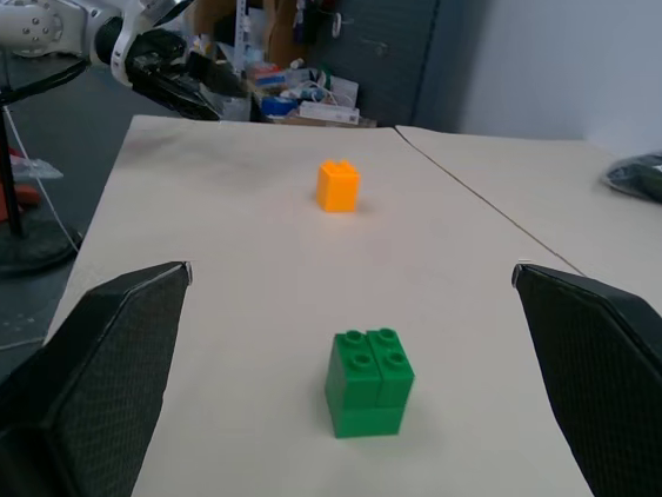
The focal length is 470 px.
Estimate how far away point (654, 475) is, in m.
0.061
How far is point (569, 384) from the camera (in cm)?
8.0
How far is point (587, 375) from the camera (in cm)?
7.5
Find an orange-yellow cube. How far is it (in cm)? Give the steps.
Position in the image: (336, 178)
Endpoints: (338, 163), (338, 211)
Span in the image = 211 - 163 = 48 px
True span: about 4.5 cm
Depth = focal length * true span / span in the image = 470 * 4.5 / 48 = 44.1 cm
